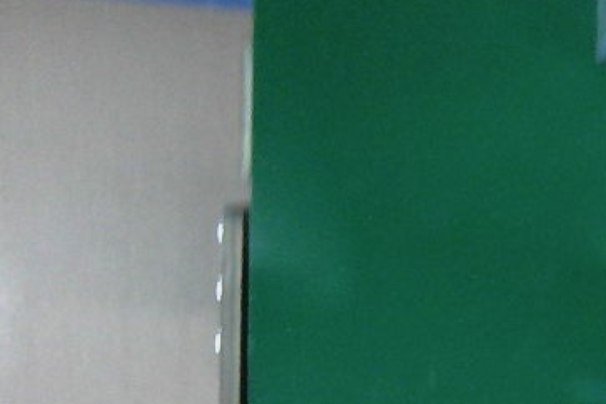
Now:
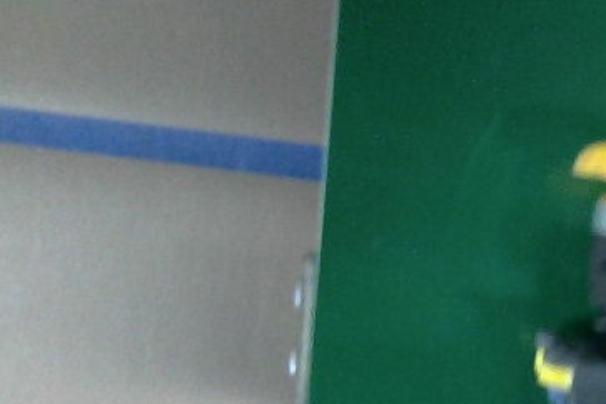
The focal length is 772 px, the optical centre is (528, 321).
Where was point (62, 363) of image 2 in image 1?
[40, 263]
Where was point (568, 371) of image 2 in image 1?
moved
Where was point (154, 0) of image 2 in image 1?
out of view
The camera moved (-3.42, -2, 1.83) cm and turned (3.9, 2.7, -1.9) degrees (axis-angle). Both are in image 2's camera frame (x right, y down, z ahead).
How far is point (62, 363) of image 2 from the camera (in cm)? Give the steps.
Same point in image 1: (40, 263)
Lens distortion: small
Corrected for the turn = (40, 263) rotated by (-3.9, -2.7, 1.9) degrees = (-9, 297)
Disparity in x = -9 - 62 = -71 px
Pixels from centre = -9 - 528 = -537 px
Depth = (focal length × move right - pixels from centre × move ahead) / disparity = (772 × (-3.42) - (-537) × 1.83) / (-71) = (-2640.24 - (-982.71)) / (-71) = -1657.53 / (-71) = 23.3 cm
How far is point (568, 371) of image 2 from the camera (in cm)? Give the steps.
Same point in image 1: it moved, so can't triangulate
Estimated depth ≈ 14.9 cm
